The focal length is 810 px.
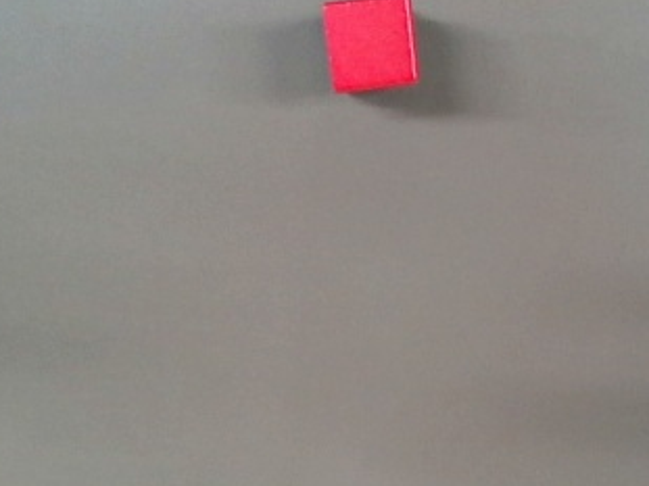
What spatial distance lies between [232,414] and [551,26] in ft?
1.195

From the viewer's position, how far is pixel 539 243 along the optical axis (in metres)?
0.564

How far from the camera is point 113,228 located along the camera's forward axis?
0.601m

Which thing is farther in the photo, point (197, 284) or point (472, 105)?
point (197, 284)

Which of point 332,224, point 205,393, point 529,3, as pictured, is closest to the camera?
point 529,3

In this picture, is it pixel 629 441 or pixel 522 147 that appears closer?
pixel 522 147

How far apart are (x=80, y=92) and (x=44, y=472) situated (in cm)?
30.0

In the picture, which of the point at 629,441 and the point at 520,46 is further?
the point at 629,441

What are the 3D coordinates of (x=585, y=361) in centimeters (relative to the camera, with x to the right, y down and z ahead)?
(19.3, 8.8, 57.9)

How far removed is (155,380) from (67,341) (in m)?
0.071

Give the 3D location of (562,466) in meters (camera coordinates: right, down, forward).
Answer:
(0.183, 0.172, 0.599)

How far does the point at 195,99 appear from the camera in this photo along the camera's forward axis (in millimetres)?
572

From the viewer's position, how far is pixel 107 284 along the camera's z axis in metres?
0.611

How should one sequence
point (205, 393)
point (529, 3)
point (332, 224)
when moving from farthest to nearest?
point (205, 393), point (332, 224), point (529, 3)

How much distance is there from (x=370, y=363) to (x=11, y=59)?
12.90 inches

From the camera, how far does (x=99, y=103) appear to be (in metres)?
0.582

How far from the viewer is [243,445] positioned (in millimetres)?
628

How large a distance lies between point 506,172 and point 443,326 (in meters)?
0.121

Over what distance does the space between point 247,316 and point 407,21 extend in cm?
25.4

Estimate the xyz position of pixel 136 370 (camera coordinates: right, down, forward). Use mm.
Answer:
(-141, 97, 624)

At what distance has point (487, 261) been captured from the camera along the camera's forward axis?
1.875 feet

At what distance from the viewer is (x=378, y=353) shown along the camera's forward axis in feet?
1.959

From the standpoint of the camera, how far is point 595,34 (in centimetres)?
52.8
